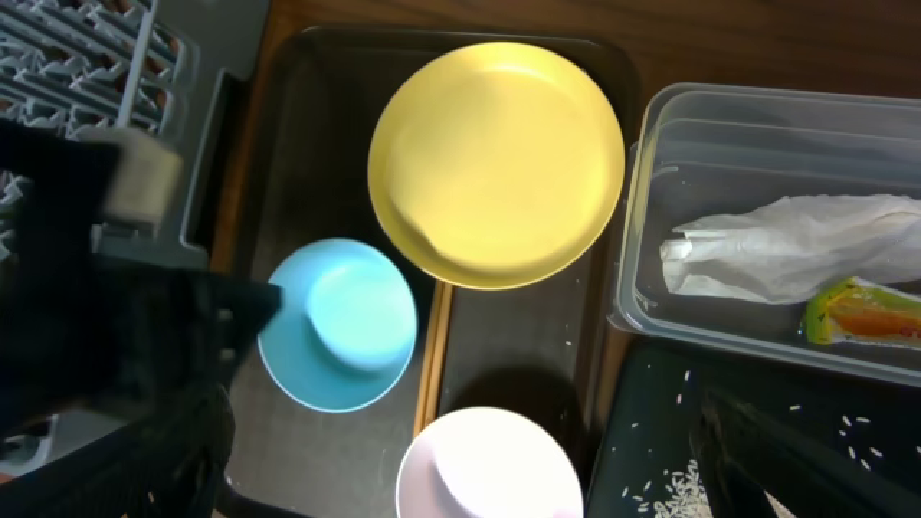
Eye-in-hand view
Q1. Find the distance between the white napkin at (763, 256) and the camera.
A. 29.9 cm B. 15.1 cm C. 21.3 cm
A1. A

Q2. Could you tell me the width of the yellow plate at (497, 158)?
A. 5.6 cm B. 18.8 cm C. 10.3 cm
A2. B

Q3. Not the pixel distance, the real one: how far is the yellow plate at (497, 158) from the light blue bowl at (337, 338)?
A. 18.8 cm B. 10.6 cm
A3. A

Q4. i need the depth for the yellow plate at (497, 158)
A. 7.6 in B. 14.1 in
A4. B

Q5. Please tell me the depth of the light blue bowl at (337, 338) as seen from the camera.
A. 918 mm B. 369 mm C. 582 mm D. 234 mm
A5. B

